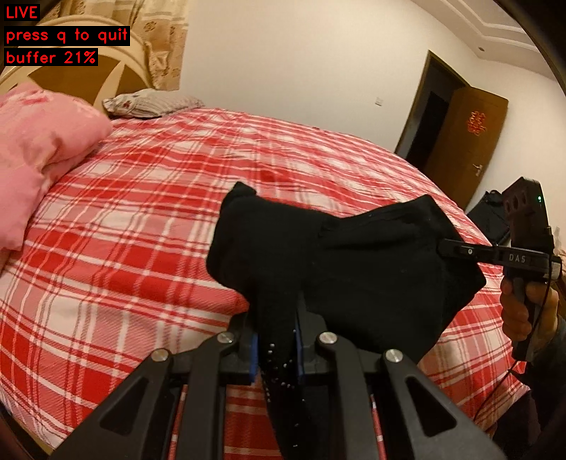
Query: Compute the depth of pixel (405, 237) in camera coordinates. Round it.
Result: 17 centimetres
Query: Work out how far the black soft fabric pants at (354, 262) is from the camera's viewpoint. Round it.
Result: 15 centimetres
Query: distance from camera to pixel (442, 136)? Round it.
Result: 215 centimetres
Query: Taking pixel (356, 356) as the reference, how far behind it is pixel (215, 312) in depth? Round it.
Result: 13 centimetres
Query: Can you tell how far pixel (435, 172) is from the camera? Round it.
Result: 237 centimetres
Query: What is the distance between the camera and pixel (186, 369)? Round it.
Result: 6 centimetres
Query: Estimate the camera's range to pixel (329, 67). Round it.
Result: 163 centimetres
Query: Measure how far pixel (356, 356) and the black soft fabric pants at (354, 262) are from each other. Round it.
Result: 9 centimetres
